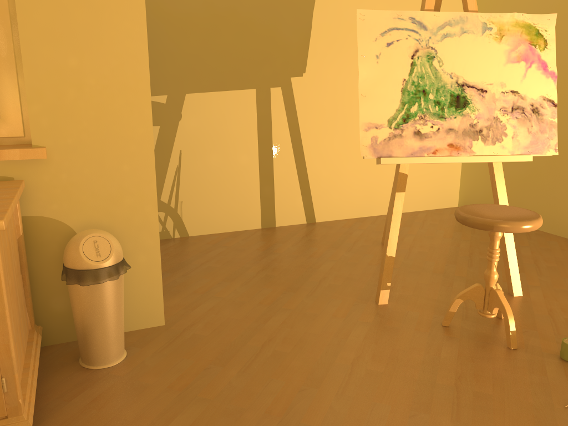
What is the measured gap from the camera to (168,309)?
2445 millimetres

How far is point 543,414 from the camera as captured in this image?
5.40 ft

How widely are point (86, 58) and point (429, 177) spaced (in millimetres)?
3311

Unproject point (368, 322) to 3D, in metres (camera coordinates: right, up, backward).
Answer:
(0.39, -0.51, -2.31)

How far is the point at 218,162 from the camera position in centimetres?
366

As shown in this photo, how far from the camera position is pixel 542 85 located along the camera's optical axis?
2.51 meters

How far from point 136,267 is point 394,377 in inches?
46.3

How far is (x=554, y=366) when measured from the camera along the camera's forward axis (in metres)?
1.93

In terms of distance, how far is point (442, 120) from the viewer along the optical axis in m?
2.44

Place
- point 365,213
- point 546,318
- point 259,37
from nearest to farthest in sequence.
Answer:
point 546,318
point 259,37
point 365,213

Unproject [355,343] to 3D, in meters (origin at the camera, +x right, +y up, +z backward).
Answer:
(0.31, -0.56, -2.11)

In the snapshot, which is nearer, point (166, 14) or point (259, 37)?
point (166, 14)

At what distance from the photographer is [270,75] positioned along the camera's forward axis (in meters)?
3.67

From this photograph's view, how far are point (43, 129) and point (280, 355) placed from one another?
129 centimetres

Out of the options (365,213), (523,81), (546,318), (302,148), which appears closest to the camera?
(546,318)

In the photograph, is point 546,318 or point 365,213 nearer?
point 546,318

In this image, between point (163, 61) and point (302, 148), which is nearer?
point (163, 61)

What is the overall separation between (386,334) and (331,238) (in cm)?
150

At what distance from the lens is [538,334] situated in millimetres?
2191

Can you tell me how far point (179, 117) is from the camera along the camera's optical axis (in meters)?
3.47

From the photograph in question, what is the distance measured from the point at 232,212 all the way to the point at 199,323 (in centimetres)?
157

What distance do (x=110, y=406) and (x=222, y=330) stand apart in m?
0.64

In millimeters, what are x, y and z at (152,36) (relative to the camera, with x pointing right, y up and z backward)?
(-880, 1181, -3287)
